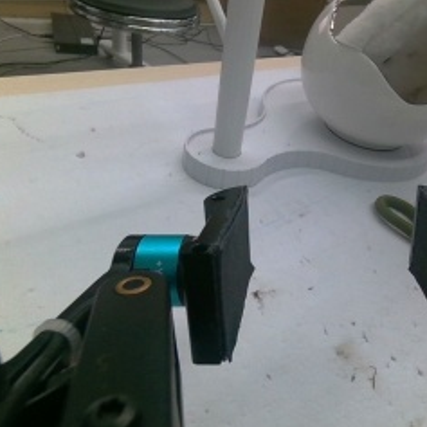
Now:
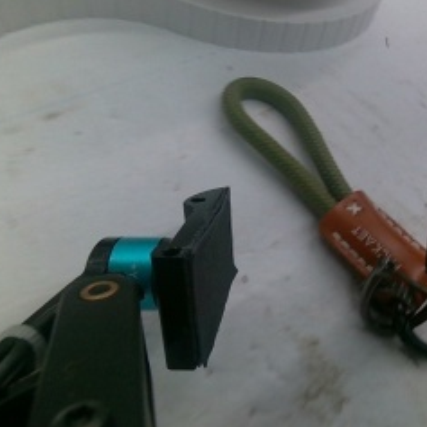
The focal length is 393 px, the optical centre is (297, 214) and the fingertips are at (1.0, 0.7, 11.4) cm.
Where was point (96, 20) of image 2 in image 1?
[299, 169]
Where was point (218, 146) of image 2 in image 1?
[382, 230]
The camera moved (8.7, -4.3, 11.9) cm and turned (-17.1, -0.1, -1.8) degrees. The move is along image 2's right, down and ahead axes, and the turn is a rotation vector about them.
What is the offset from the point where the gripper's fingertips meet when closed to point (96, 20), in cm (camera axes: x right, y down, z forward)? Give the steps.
Same point in image 1: (299, 169)
Lens distortion: small
Without the rotation = (299, 169) rotated by (17.1, 0.1, 1.8) degrees = (303, 42)
Parallax in x = 303 − 96 = 207 px
Pixels from centre = 303 − 297 = 6 px
Depth = (focal length × move right − pixels from centre × move ahead) / parallax = (393 × 8.7 − 6 × 11.9) / 207 = (3419.1 − 71.4) / 207 = 3347.7 / 207 = 16.2 cm
Right of the camera ≈ -8.4 cm
Down from the camera ≈ -8.1 cm
From the fingertips = (right, down, depth) − fingertips = (-8.4, -8.1, 16.2) − (1.0, 0.7, 11.4) = (-9.4, -8.8, 4.8) cm
Is that point where the fingertips would close? no
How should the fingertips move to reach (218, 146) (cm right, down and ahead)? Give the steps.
Same point in image 1: (382, 230)
Lens distortion: small
Without the rotation = (382, 230) rotated by (17.1, 0.1, 1.8) degrees = (387, 113)
Parallax in x = 387 − 218 = 169 px
Pixels from centre = 387 − 297 = 90 px
Depth = (focal length × move right − pixels from centre × move ahead) / parallax = (393 × 8.7 − 90 × 11.9) / 169 = (3419.1 − 1071) / 169 = 2348.1 / 169 = 13.9 cm
Right of the camera = (x − centre x) × depth / focal length = (218 − 297) × 13.9 / 393 = -2.8 cm
Down from the camera = (y − centre y) × depth / focal length = (146 − 214) × 13.9 / 393 = -2.4 cm
From the fingertips = (right, down, depth) − fingertips = (-2.8, -2.4, 13.9) − (1.0, 0.7, 11.4) = (-3.8, -3.1, 2.5) cm
Is that point where the fingertips would close? no
